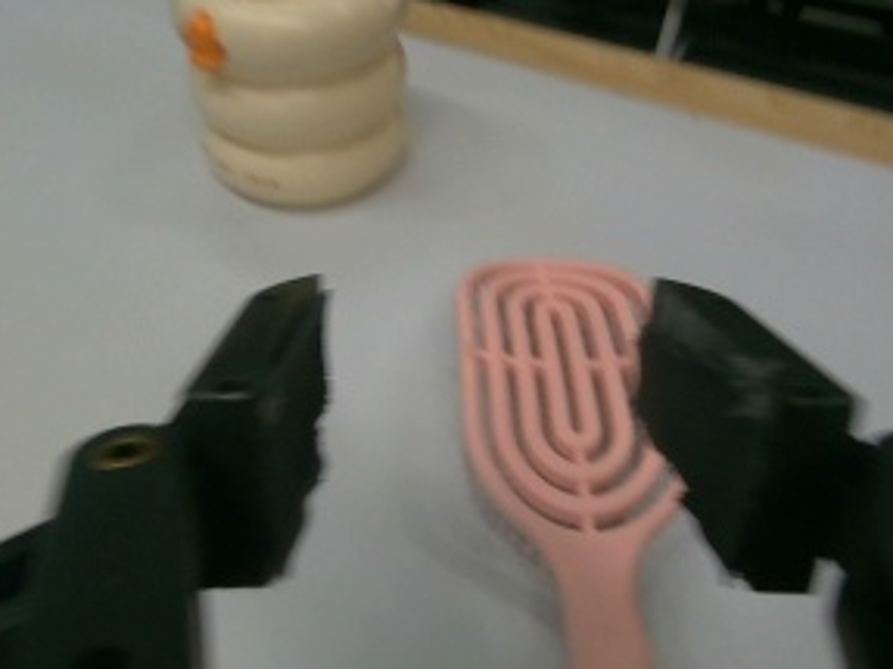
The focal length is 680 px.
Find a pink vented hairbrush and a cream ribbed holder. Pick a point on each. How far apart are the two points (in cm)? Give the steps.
Pink vented hairbrush: at (574, 474), depth: about 19.9 cm
Cream ribbed holder: at (318, 7), depth: about 26.5 cm
Difference across the image: about 18.6 cm
Depth difference = 26.5 - 19.9 = 6.6 cm
Total distance = sqrt(difference across the image^2 + depth difference^2) = sqrt(18.6^2 + 6.6^2) = 19.7 cm
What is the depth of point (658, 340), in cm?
9.3
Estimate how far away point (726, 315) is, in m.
0.085
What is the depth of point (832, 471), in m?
0.070
